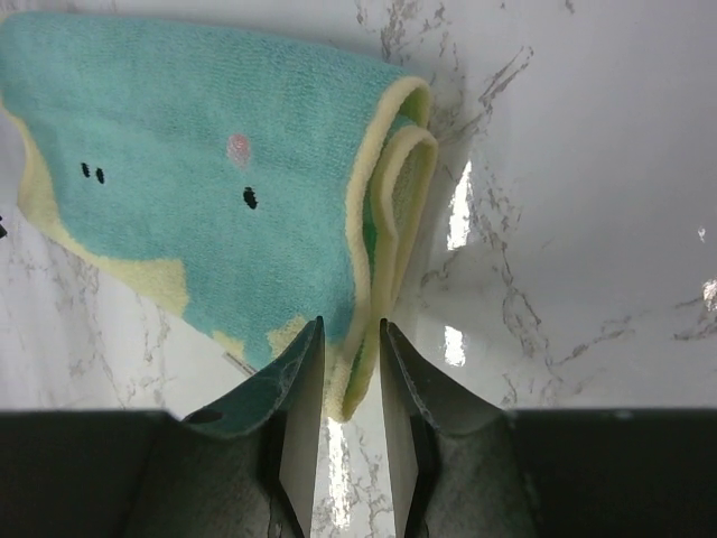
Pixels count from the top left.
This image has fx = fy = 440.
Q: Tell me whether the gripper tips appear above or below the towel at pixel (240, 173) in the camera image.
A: Below.
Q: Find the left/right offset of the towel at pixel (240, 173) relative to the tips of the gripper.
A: 41 mm left.
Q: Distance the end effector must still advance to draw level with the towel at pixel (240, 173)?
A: Around 52 mm.
